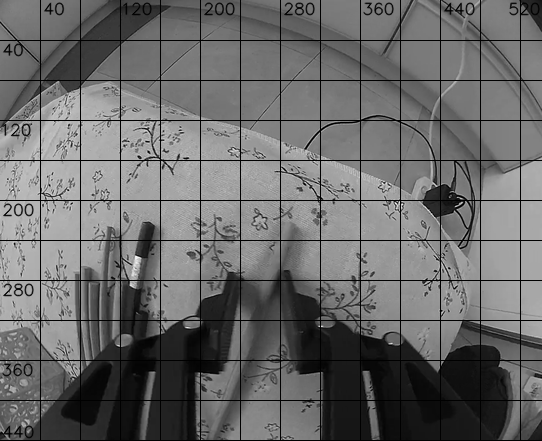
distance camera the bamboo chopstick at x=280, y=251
12.4 cm.

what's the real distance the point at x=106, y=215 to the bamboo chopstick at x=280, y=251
About 11.9 cm.

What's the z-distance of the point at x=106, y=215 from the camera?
Close to 12.8 cm.

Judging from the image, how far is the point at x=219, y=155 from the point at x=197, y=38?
Close to 59.6 cm.

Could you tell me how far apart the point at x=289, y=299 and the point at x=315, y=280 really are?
Straight line: 3.6 cm.

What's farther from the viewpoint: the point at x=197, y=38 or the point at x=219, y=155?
My answer is the point at x=197, y=38.

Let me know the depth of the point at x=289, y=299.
Looks like 9.5 cm.

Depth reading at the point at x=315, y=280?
Close to 12.6 cm.

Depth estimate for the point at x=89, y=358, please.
Somewhere near 10.5 cm.

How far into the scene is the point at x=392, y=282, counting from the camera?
Its depth is about 12.6 cm.

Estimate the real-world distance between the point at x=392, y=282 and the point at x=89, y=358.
About 22.1 cm.

